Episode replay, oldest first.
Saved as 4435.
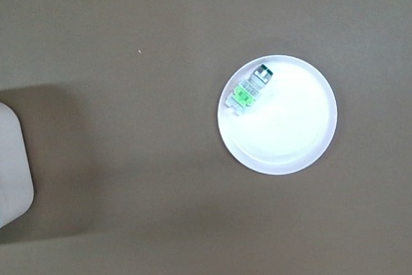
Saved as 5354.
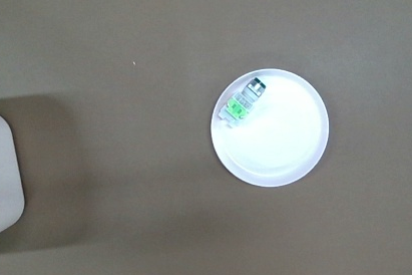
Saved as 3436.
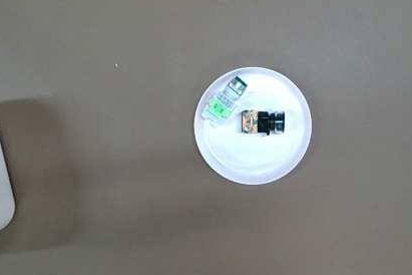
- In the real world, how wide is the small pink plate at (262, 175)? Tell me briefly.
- The small pink plate at (262, 175) has a width of 18.6cm.
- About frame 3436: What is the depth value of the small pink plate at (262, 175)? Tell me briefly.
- The small pink plate at (262, 175) lies at roughly 62.7cm from the camera.
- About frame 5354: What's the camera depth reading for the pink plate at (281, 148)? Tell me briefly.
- In camera coordinates, the pink plate at (281, 148) has a depth of 62.1cm.
